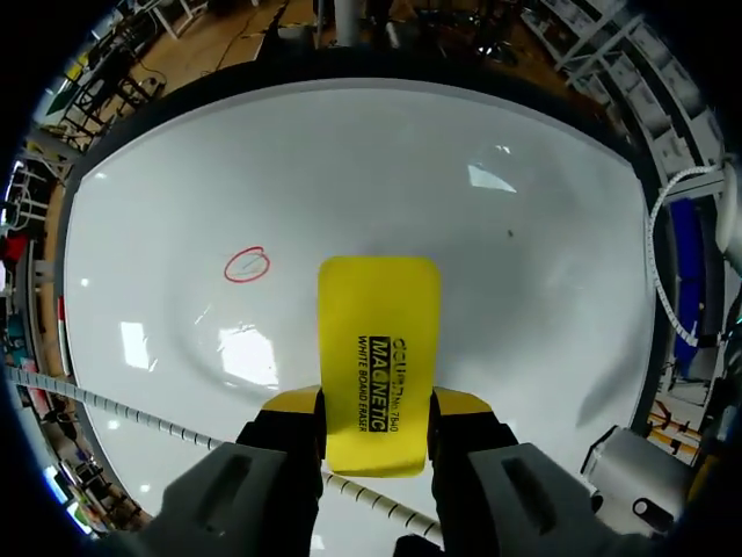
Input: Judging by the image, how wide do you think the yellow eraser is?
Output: Roughly 4.7 cm.
